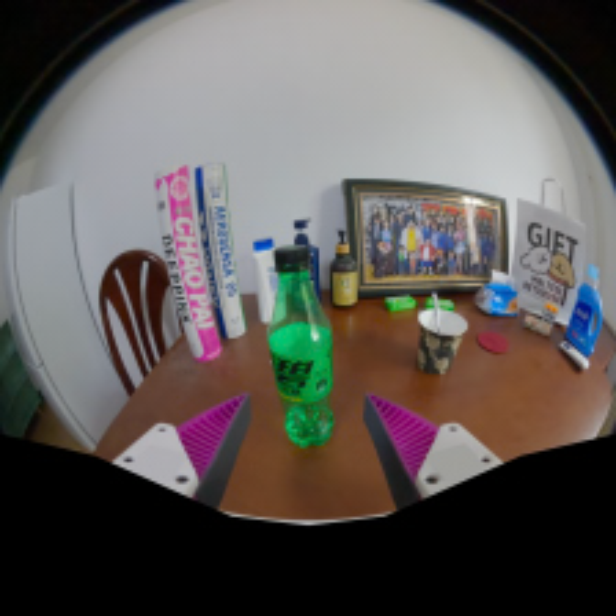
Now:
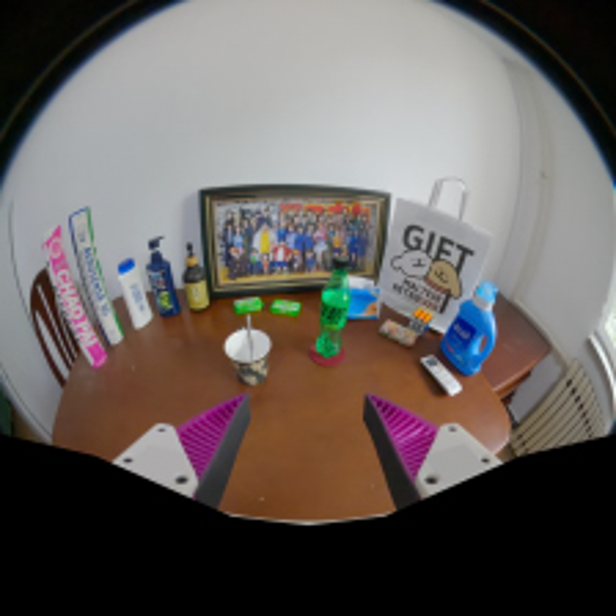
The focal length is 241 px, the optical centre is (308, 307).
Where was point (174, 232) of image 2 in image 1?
[310, 226]
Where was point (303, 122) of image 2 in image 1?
[427, 129]
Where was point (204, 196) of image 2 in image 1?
[350, 186]
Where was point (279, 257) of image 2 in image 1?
[425, 256]
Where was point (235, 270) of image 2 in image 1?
[382, 268]
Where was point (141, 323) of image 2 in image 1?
[272, 316]
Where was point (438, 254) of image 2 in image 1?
[555, 247]
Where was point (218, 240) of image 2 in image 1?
[364, 235]
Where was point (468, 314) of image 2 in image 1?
[585, 295]
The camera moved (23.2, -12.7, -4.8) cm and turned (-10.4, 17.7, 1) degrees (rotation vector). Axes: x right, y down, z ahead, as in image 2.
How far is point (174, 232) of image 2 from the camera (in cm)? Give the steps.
In image 1: (310, 226)
Lens distortion: too large to triangulate
Depth ~ 68.0 cm
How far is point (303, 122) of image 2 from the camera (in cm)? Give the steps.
In image 1: (427, 129)
Lens distortion: too large to triangulate
Depth ~ 58.2 cm
